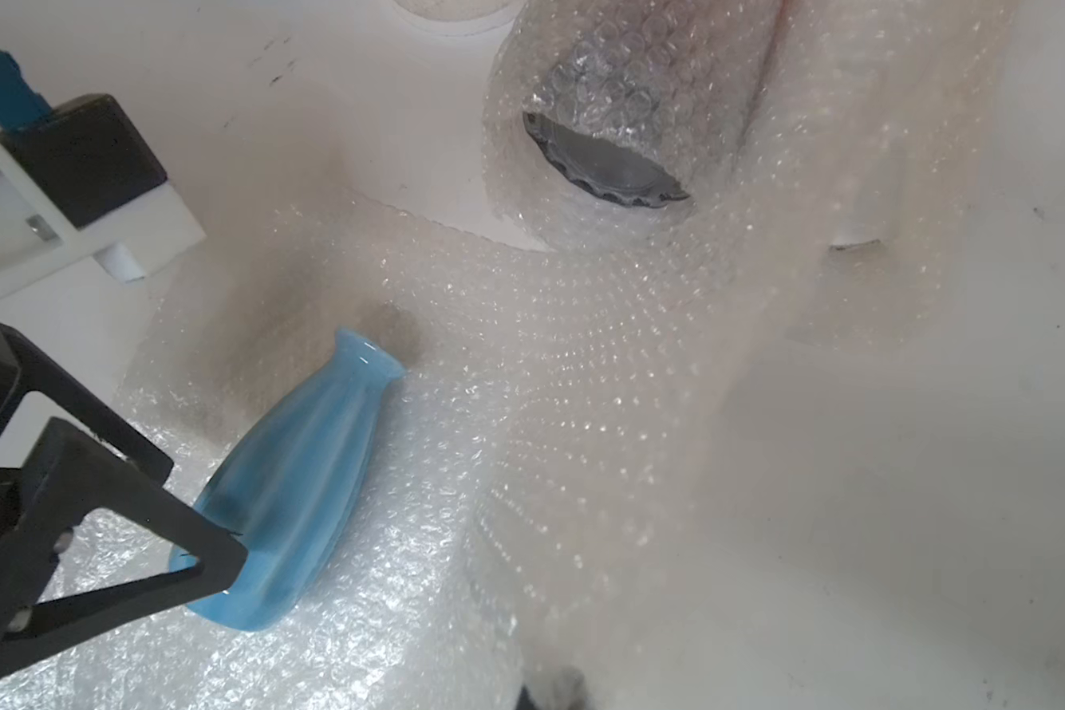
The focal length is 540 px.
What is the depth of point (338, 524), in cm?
25.3
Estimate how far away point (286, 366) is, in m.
0.298
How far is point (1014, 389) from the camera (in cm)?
24.8
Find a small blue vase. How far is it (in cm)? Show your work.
Location: (280, 494)
Endpoints: (236, 446), (347, 520)
Size in pixels = √((347 - 236)² + (520 - 446)²) = 133 px
Real size ≈ 5.9 cm
Distance from the camera = focal length · real size / size in pixels = 540 · 5.9 / 133 = 24.0 cm
